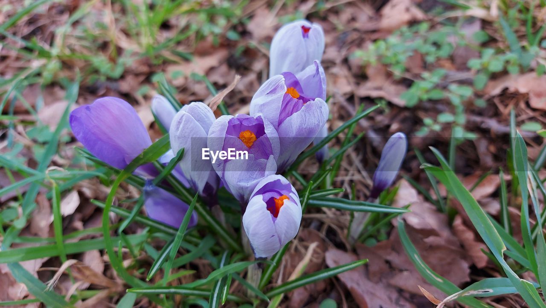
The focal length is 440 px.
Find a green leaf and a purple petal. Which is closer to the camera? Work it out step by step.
Green leaf: pixel (314, 277), depth ≈ 21.6 cm
Purple petal: pixel (194, 144), depth ≈ 18.5 cm
Compare the depths: 18.5 < 21.6
Answer: purple petal
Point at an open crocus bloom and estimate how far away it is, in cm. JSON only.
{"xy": [294, 109], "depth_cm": 18.0}
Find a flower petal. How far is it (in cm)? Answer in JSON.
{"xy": [300, 131], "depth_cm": 17.9}
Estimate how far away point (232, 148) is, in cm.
17.6
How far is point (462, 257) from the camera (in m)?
0.25
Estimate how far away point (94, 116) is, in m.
0.19
